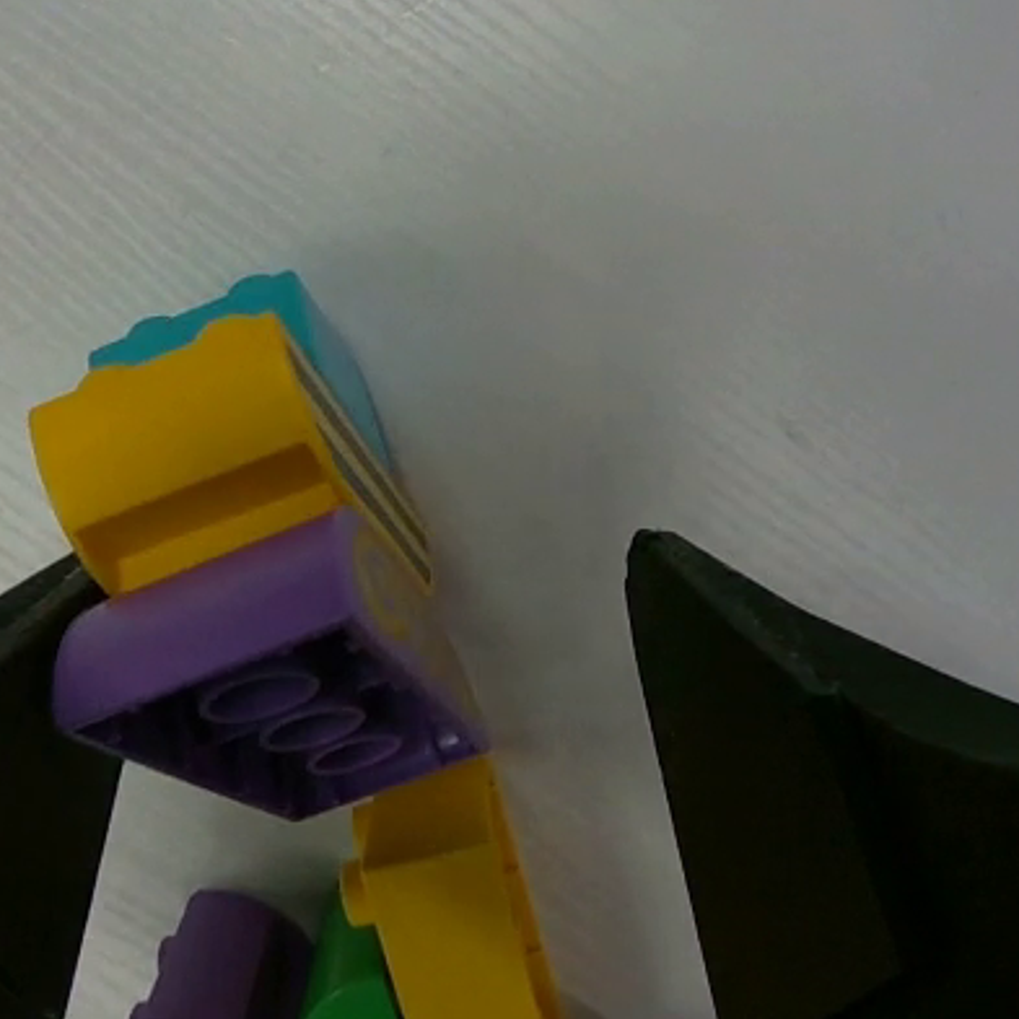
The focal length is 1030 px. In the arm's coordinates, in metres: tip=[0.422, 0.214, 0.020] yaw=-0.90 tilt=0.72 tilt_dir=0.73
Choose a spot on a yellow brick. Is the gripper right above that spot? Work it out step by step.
Yellow brick: pixel (187, 452)
Going straight down, the gripper lands at: (385, 550)
Gap right in the image: about -0.019 m
Gap up in the image: about 0.021 m
Image right, in the arm's axes = (cos(yaw), sin(yaw)) = (cos(-0.90), sin(-0.90)) = (0.622, -0.783)
Image up, in the arm's axes = (-sin(yaw), cos(yaw)) = (0.783, 0.622)
Move = gap right * image right + gap up * image up = -0.019 * (0.622, -0.783) + 0.021 * (0.783, 0.622) = (0.005, 0.028) m
Target = tip + move = (0.422, 0.214) + (0.005, 0.028) = (0.427, 0.242) m
Distance to move = sqrt(0.005^2 + 0.028^2) = 0.028 m
Lined up (within 0.02 m)? 0.028 >= 0.02, so no
